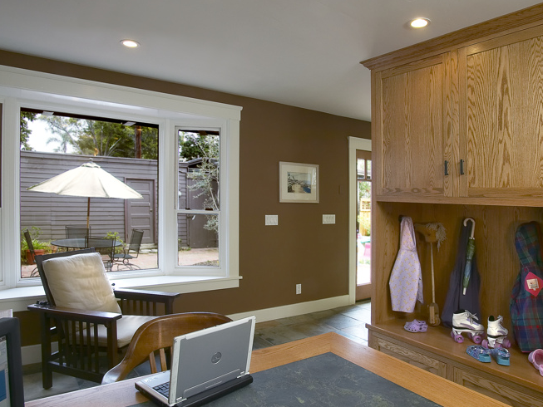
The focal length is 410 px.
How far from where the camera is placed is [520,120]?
212 centimetres

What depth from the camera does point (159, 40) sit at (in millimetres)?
2791

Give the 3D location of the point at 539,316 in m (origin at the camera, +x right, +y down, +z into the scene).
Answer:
(1.55, 0.65, 2.28)

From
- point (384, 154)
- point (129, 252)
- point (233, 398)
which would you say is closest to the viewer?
point (233, 398)

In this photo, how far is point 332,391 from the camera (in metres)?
1.29

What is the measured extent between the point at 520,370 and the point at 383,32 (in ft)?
6.97

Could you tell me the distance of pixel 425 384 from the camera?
133 cm

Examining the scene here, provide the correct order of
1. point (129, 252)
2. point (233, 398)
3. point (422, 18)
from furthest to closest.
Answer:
point (129, 252), point (422, 18), point (233, 398)

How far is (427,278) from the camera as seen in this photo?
3063 millimetres

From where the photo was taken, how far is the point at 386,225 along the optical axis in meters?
2.97

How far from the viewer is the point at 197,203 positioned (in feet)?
13.7

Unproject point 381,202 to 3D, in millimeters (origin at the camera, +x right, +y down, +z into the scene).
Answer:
(791, -9, 2901)

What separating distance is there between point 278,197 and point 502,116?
261 cm

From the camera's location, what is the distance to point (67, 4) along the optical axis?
232cm

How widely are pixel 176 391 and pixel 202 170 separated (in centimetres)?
316

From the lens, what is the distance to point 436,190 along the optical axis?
99.3 inches

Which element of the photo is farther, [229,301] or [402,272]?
[229,301]

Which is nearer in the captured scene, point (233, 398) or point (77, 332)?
point (233, 398)

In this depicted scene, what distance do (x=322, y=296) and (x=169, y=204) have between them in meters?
2.10

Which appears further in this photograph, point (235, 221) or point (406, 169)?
point (235, 221)

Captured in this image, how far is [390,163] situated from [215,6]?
1.49m

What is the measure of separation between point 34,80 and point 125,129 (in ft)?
2.92

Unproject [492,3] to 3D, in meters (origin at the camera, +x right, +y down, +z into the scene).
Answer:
(1.18, -1.07, 2.10)
